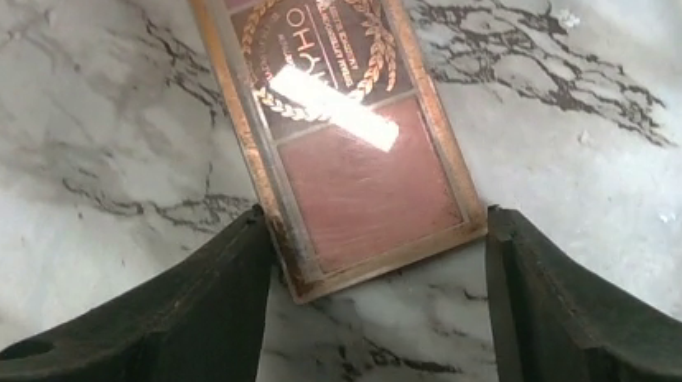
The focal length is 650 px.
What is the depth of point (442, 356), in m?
0.152
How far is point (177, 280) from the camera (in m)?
0.104
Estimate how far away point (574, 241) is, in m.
0.153
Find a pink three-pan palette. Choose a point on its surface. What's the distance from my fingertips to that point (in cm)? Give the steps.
Where the fingertips would meet: at (388, 227), depth ≈ 14.9 cm
Pink three-pan palette: at (351, 153), depth ≈ 15.3 cm
Ahead = object depth - fingertip depth = 15.3 - 14.9 = 0.4 cm
Right of the fingertips ≈ -0.9 cm
Down from the fingertips ≈ -1.7 cm
Total distance = √(ahead² + right² + down²) = √(0.4² + (-0.9)² + (-1.7)²) = 2.0 cm
